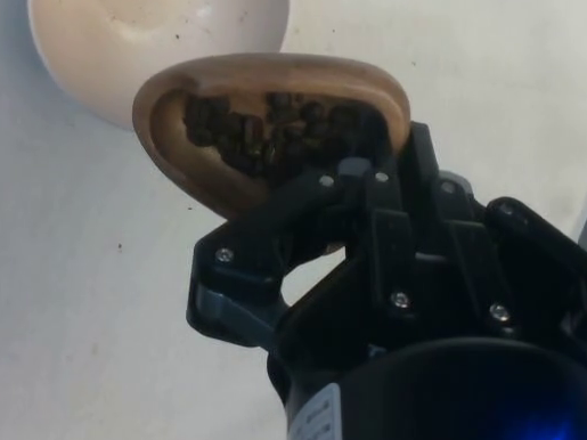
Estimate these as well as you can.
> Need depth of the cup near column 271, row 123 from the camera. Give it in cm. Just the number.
20.8
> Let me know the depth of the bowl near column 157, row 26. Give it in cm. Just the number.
37.6
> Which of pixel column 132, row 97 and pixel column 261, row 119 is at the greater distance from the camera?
pixel column 132, row 97
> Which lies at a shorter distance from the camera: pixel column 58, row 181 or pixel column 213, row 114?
pixel column 213, row 114
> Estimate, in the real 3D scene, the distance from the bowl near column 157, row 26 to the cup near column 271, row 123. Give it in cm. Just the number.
19.4
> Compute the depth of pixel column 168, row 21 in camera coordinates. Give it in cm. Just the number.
37.7
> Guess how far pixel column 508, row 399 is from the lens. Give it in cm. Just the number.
11.0
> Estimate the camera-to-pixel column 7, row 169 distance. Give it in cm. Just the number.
39.5
